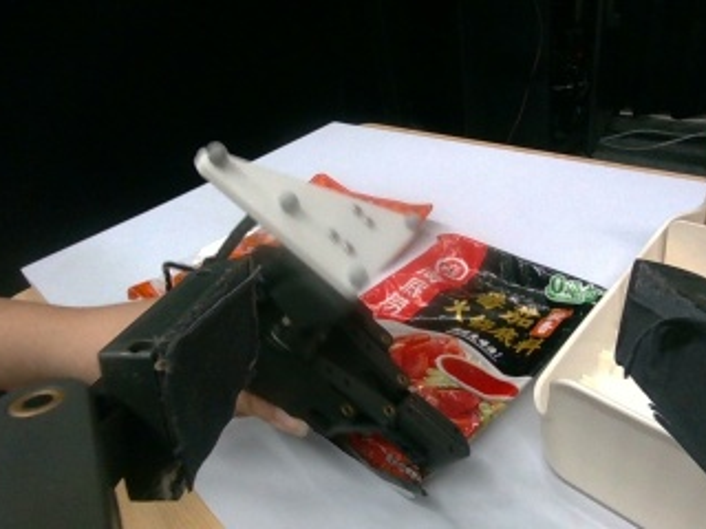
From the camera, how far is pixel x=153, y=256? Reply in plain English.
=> The z-distance from the camera to pixel x=153, y=256 is 55.3 cm.
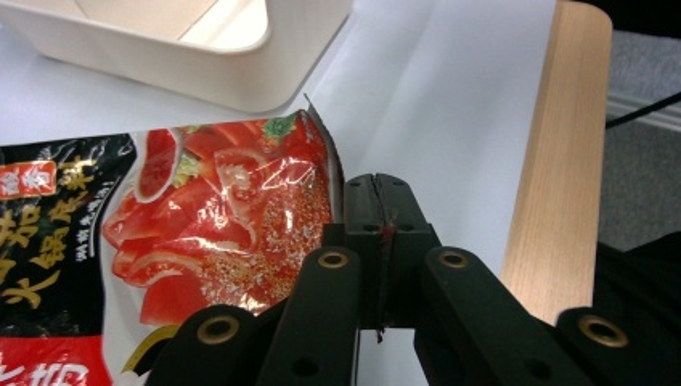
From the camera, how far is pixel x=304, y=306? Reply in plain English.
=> The z-distance from the camera to pixel x=304, y=306 is 5.8 cm.
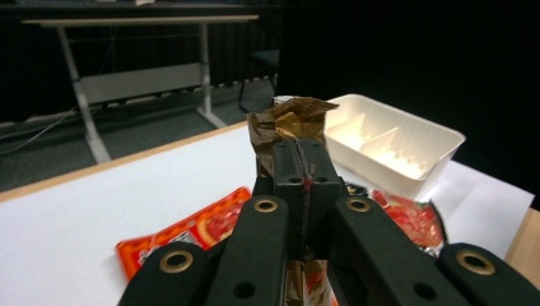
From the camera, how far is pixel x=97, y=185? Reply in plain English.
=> The z-distance from the camera to pixel x=97, y=185 is 42.9 cm.
